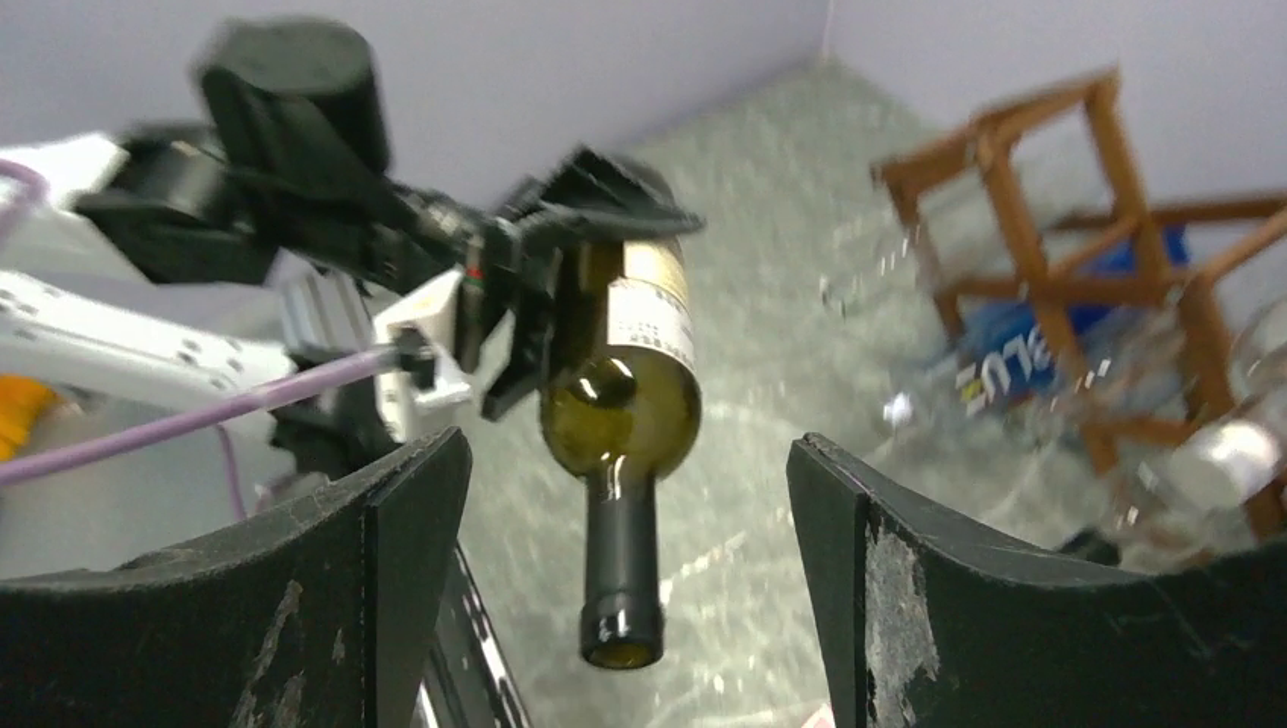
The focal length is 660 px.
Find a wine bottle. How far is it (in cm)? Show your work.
Position in the image: (618, 395)
Endpoints: (553, 455), (686, 455)
Size in pixels = 686 - 553 = 133 px
Real size ≈ 5.8 cm
Distance from the camera = focal length × real size / size in pixels = 660 × 5.8 / 133 = 28.8 cm
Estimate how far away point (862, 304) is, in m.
0.670
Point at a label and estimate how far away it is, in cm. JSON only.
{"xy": [650, 325], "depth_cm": 29.7}
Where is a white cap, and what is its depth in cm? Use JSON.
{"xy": [1222, 466], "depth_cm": 29.8}
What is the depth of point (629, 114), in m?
0.843
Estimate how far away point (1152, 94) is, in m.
0.585
